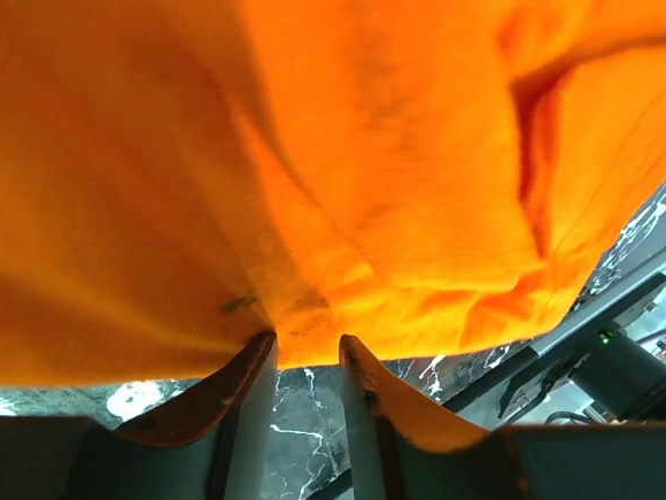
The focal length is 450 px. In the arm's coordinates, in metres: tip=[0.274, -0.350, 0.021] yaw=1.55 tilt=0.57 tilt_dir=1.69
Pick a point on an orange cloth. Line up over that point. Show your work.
Orange cloth: at (176, 177)
Going straight down, the gripper lands at: (296, 329)
Gap right in the picture ≈ -0.027 m
Gap up in the picture ≈ 0.064 m
Picture right, in the arm's axes = (cos(yaw), sin(yaw)) = (cos(1.55), sin(1.55)) = (0.021, 1.000)
Picture up, in the arm's axes = (-sin(yaw), cos(yaw)) = (-1.000, 0.021)
Move = gap right × picture right + gap up × picture up = -0.027 × (0.021, 1.000) + 0.064 × (-1.000, 0.021) = (-0.065, -0.026) m
Goal = tip + move = (0.274, -0.350) + (-0.065, -0.026) = (0.209, -0.376) m
Distance to move = √((-0.065)² + (-0.026)²) = 0.070 m
Lined up to begin with (within 0.02 m)? 0.070 ≥ 0.02, so no
